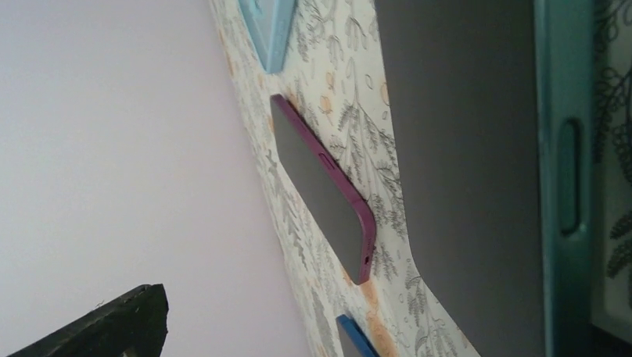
The distance between the camera and pixel <605, 219> comes out to 66 mm.
distance from pixel <302, 14> to pixel <152, 139> is roughly 419 mm
The vector from pixel <198, 196> to pixel <329, 309> has a length of 306 mm.
By my estimate, pixel <220, 299> is 590 mm from the camera.
